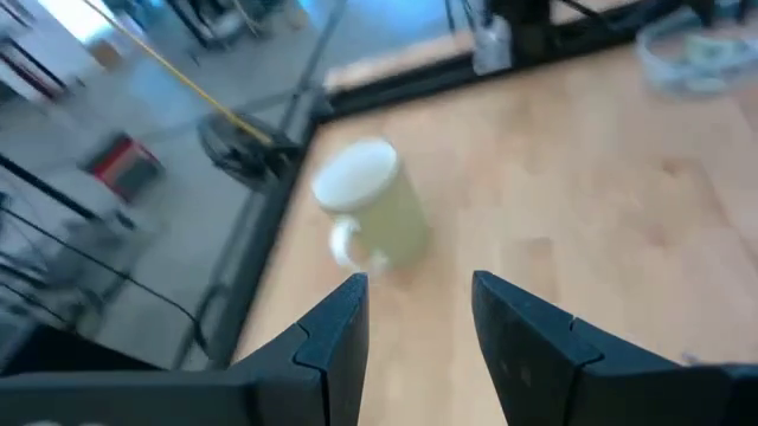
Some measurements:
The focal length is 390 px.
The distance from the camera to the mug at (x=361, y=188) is 34.5 cm.
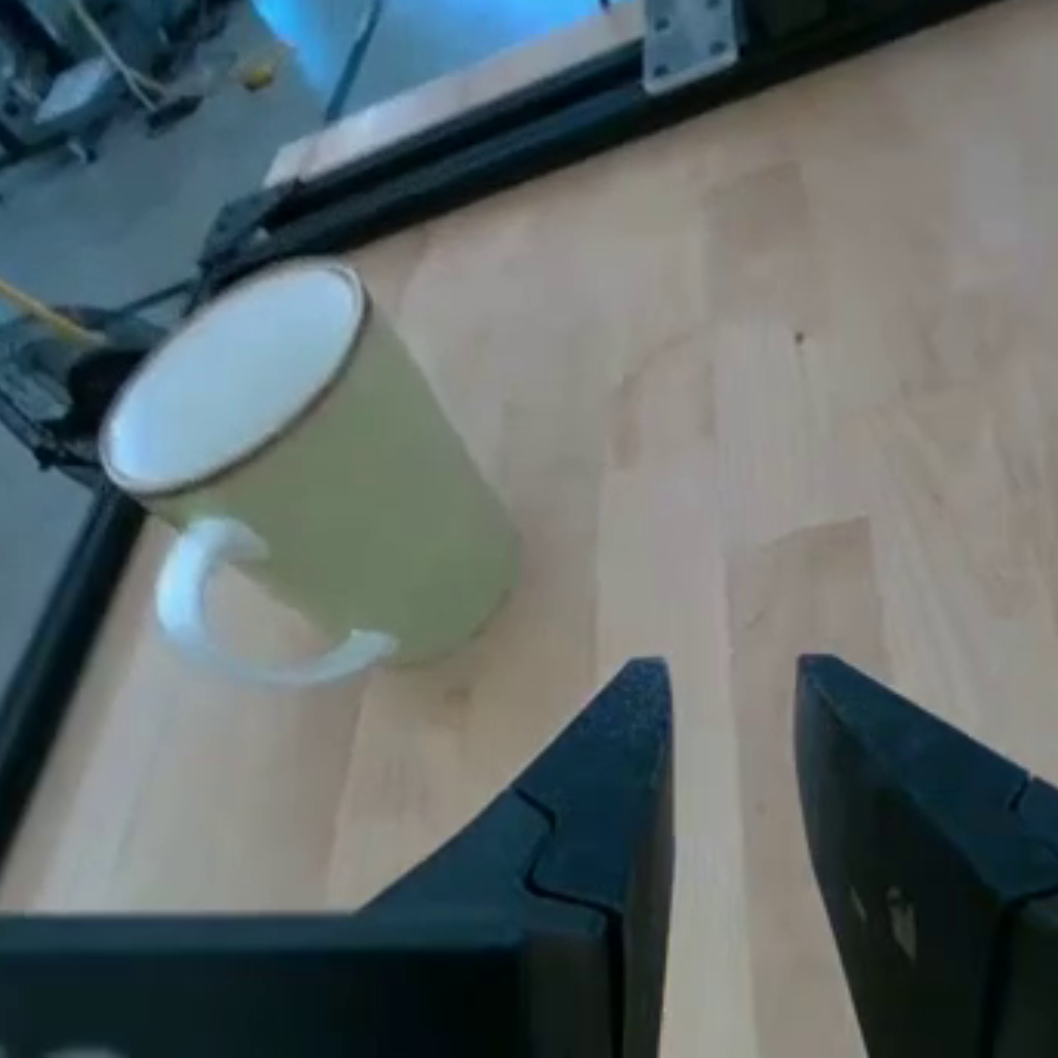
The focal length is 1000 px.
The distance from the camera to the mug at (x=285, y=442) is 27.4 cm.
